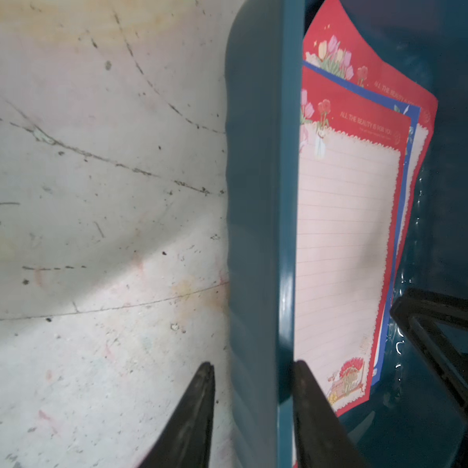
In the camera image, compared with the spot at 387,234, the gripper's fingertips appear lower.
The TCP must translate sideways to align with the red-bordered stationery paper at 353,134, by 7.4cm to the right.
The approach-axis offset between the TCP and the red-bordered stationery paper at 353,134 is 14.0cm.
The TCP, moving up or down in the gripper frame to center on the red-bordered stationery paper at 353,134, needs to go 5.8cm up.
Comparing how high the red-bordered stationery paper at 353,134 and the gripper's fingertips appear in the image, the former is higher.
